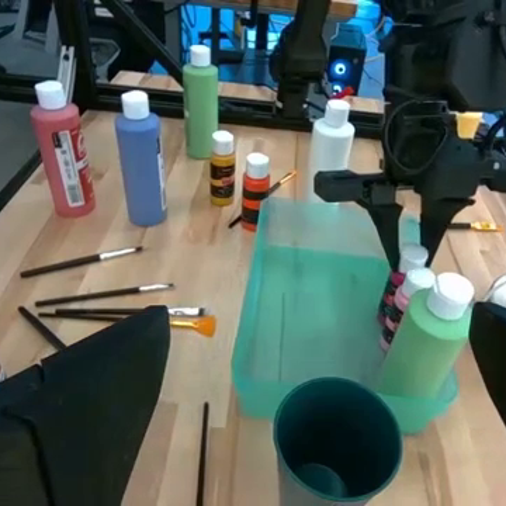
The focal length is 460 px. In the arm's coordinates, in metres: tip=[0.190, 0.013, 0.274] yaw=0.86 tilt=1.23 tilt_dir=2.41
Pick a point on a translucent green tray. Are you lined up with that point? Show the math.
Translucent green tray: pixel (308, 329)
Going straight down, the gripper lands: below the image
Offset right in the image ≈ 0.027 m
Offset up in the image ≈ 0.241 m
Image right, in the arm's axes = (cos(yaw), sin(yaw)) = (cos(0.86), sin(0.86)) = (0.652, 0.758)
Image up, in the arm's axes = (-sin(yaw), cos(yaw)) = (-0.758, 0.652)
Move = offset right × image right + offset up × image up = 0.027 × (0.652, 0.758) + 0.241 × (-0.758, 0.652) = (-0.165, 0.178) m
New position = tip + move = (0.190, 0.013) + (-0.165, 0.178) = (0.025, 0.191) m
Length of the move = √((-0.165)² + 0.178²) = 0.243 m
Lined up (within 0.02 m)? 0.243 ≥ 0.02, so no
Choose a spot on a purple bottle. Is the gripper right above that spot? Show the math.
Purple bottle: pixel (137, 121)
Going straight down, the gripper lands: below the image
Offset right in the image ≈ -0.169 m
Offset up in the image ≈ 0.393 m
Image right, in the arm's axes = (cos(yaw), sin(yaw)) = (cos(0.86), sin(0.86)) = (0.652, 0.758)
Image up, in the arm's axes = (-sin(yaw), cos(yaw)) = (-0.758, 0.652)
Move = offset right × image right + offset up × image up = -0.169 × (0.652, 0.758) + 0.393 × (-0.758, 0.652) = (-0.408, 0.128) m
New position = tip + move = (0.190, 0.013) + (-0.408, 0.128) = (-0.218, 0.141) m
Length of the move = √((-0.408)² + 0.128²) = 0.428 m
Lined up (within 0.02 m)? 0.428 ≥ 0.02, so no
